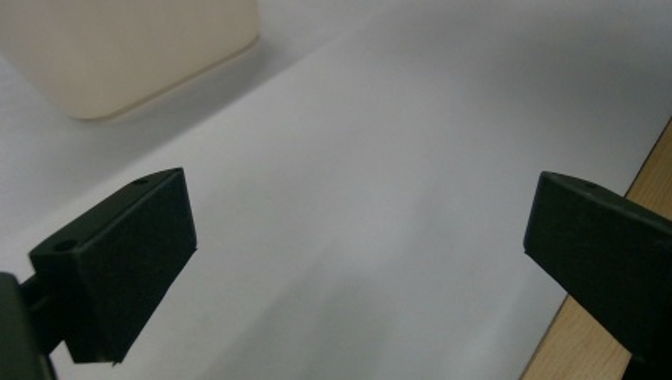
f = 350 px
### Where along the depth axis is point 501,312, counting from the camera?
Around 133 mm.

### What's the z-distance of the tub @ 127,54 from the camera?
Around 174 mm.

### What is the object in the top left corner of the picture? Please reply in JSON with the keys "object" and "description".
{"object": "container, only partly in view", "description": "cream-coloured, smooth-sided, with a rounded lower corner"}

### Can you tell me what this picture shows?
Two dark gripper fingers are held open over a mostly bare white surface, with part of a cream container at the top left and a strip of wood along the right.

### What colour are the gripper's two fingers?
Black, or very dark

